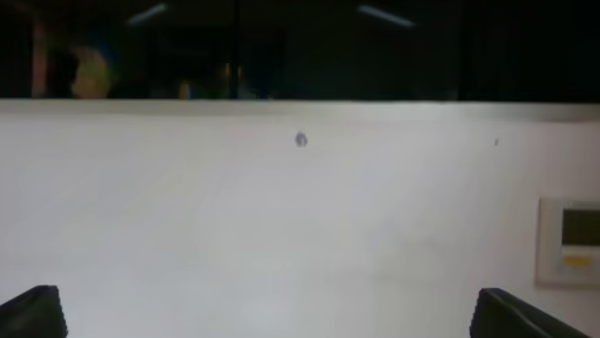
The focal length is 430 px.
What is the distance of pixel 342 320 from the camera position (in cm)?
65.3

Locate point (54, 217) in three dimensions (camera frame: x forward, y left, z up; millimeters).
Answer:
(642, 387, -77)

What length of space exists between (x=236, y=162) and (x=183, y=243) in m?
0.150

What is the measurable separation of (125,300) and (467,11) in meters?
0.675

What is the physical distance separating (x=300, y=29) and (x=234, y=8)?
4.14 inches

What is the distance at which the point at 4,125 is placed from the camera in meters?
0.634

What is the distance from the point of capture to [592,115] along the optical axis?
62.6 cm

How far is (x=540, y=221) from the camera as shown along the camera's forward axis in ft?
2.077

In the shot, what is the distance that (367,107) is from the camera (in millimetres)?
625

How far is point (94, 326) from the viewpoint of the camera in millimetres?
656

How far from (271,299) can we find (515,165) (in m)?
0.402

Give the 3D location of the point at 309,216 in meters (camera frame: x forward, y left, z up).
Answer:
(0.640, -0.013, -0.070)

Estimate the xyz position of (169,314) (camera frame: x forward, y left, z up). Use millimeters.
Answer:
(654, 204, -226)

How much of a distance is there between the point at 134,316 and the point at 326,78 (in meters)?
0.472

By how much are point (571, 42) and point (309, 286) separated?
1.696 feet

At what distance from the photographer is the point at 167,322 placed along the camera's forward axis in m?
0.655

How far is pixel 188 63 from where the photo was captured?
639mm

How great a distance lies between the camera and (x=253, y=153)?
0.633 metres
